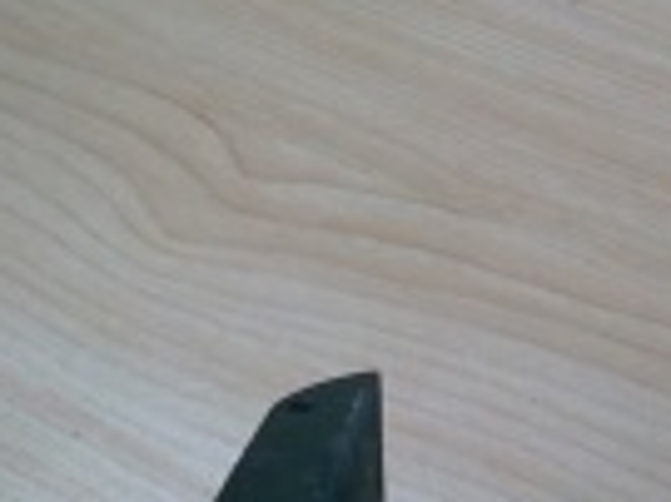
Work out how far the desk at pixel (584, 156) is from the spot at (166, 206). -> 10.2 centimetres
Has the spot at (91, 494) got more than 10 centimetres of space between it and the camera? Answer yes or no. -> yes
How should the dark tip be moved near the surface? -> Move it gently without pressing or dragging, so it doesn't scratch the surface.
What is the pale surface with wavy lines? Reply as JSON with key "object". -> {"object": "wood-grain tabletop"}
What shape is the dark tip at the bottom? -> It has a straight right side, a slanted left side and a sloping, slightly curved top that peaks at the right.
Less than 50 centimetres between the lens and the desk at pixel (584, 156)? Answer yes or no. -> yes
What's the camera's distance to the spot at (221, 320)? -> 24.6 centimetres
